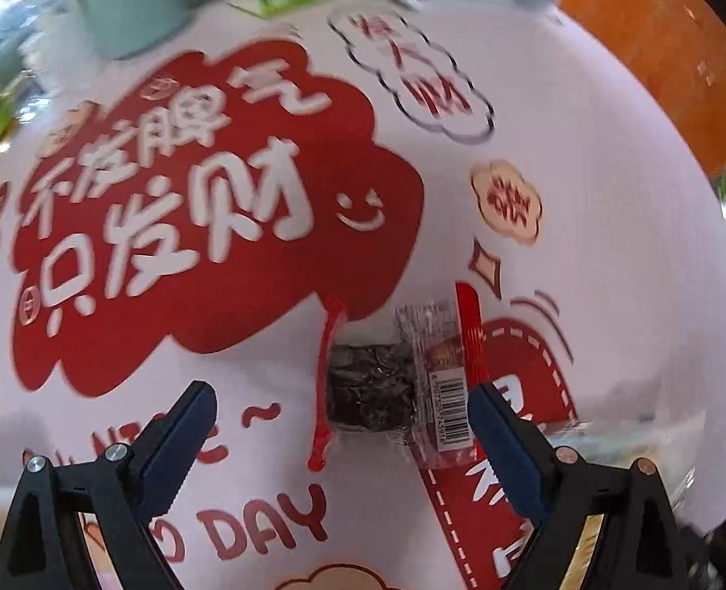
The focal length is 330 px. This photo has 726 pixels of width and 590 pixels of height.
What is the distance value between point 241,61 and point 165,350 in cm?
23.5

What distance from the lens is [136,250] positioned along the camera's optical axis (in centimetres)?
15.9

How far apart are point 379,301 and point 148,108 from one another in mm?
244

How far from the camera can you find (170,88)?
0.199 meters

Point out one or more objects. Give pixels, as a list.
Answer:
- clear wrapper (372, 393)

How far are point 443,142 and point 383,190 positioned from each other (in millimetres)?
58

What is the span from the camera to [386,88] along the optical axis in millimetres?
201

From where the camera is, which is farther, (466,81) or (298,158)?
(466,81)

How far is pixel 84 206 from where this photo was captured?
6.52 inches

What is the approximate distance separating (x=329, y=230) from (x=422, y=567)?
0.187 m

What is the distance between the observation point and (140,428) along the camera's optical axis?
13.2 centimetres

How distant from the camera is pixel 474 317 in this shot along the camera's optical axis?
0.521ft

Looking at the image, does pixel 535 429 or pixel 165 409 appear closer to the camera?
pixel 535 429

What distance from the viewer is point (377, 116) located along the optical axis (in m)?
0.192

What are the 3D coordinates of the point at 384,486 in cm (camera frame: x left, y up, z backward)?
(-1.1, -9.0, -13.5)

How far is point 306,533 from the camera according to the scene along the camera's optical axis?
0.125 meters

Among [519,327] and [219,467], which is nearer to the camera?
[219,467]

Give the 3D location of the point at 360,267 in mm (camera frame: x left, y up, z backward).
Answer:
(1, 14, -163)
